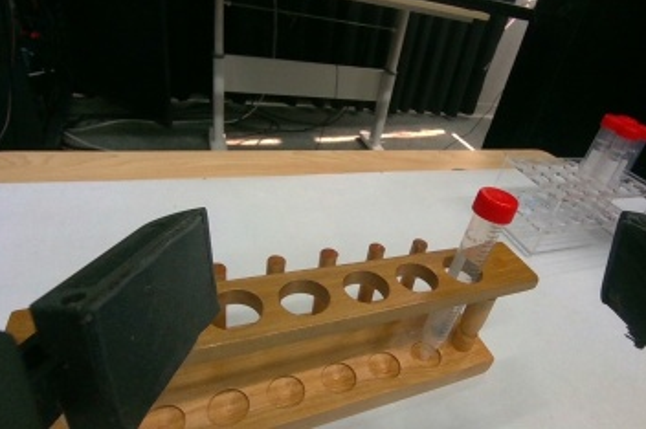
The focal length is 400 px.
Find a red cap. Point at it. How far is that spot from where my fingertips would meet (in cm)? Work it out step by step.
Where the fingertips would meet: at (404, 236), depth ≈ 11.4 cm
Red cap: at (496, 204), depth ≈ 19.4 cm
Ahead = object depth − fingertip depth = 19.4 − 11.4 = 8.0 cm
Right of the fingertips ≈ 5.1 cm
Down from the fingertips ≈ -1.0 cm
Straight-line distance = √(ahead² + right² + down²) = √(8.0² + 5.1² + (-1.0)²) = 9.5 cm
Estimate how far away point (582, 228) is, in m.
0.464
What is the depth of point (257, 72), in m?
1.638
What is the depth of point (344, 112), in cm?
236.5
